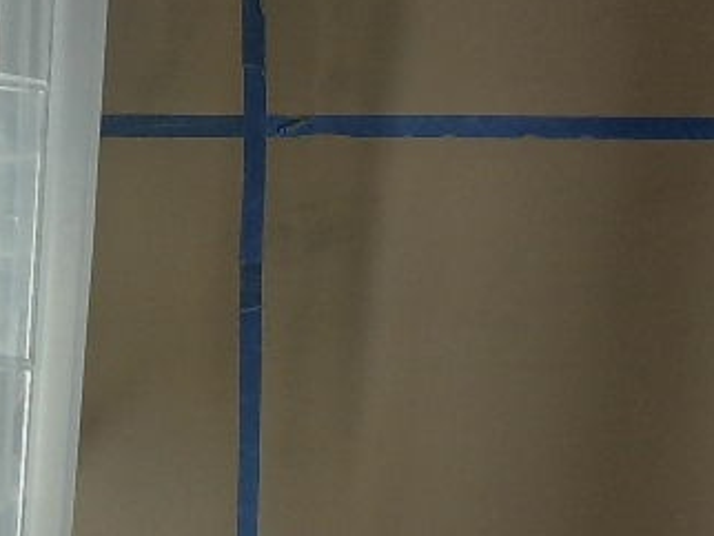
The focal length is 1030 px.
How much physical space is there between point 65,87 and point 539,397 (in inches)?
11.58

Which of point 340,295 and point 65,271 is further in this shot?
point 340,295

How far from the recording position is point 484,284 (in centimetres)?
48.2

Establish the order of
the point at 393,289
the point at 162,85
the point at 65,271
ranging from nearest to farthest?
1. the point at 65,271
2. the point at 162,85
3. the point at 393,289

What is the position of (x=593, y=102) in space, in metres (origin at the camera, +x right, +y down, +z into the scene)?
(0.103, -0.073, 0.470)

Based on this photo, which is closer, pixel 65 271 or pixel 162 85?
pixel 65 271

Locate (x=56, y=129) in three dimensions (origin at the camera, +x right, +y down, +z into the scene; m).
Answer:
(-0.083, -0.039, 0.280)

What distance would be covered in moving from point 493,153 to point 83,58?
0.764ft

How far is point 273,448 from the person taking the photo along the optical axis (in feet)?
1.599

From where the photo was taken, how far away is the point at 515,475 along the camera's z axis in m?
0.503

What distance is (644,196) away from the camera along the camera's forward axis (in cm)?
48.1

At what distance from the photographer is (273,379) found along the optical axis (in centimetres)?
48.0

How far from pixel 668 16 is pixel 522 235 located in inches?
4.43

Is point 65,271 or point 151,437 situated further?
point 151,437

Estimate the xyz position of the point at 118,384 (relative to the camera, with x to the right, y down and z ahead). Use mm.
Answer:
(-111, 55, 473)

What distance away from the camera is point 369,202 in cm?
46.8

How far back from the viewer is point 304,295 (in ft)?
1.555

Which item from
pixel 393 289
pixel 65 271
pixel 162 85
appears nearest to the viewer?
pixel 65 271

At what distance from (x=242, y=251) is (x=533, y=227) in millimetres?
132

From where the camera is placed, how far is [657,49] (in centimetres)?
46.8

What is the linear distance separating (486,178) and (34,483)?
0.257 m

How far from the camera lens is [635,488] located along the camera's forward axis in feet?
1.677

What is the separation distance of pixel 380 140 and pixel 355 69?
1.30 inches
